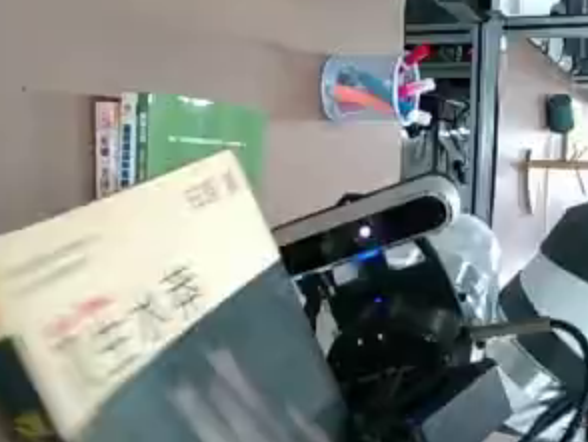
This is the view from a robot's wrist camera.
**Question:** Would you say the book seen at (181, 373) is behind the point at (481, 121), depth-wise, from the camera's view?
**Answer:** No

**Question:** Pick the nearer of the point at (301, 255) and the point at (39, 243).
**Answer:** The point at (301, 255) and the point at (39, 243) differ in depth, and the closer of them is the point at (39, 243).

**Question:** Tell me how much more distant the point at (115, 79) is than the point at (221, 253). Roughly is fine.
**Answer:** The depth of the point at (115, 79) exceeds that of the point at (221, 253) by 0.33 m.

